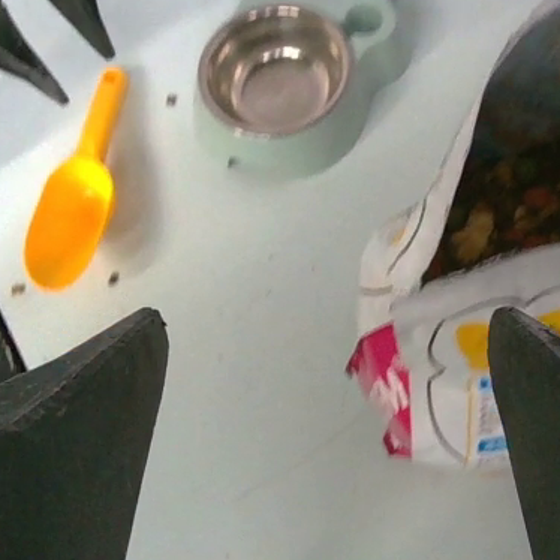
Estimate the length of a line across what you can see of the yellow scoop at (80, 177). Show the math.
Physical size ~ 5.2 cm
Edge pixels: (58, 167), (114, 193)
Size in the image = sqrt((114 - 58)**2 + (193 - 167)**2) = 62 px
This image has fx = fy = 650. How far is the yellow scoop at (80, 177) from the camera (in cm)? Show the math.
Depth = focal length * physical size / size in the image = 650 * 5.2 / 62 = 54.5 cm
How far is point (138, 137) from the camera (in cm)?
60.4
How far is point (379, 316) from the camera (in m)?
0.36
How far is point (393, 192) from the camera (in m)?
0.56
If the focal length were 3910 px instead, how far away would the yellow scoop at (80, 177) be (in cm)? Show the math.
Depth = focal length * physical size / size in the image = 3910 * 5.2 / 62 = 327.9 cm
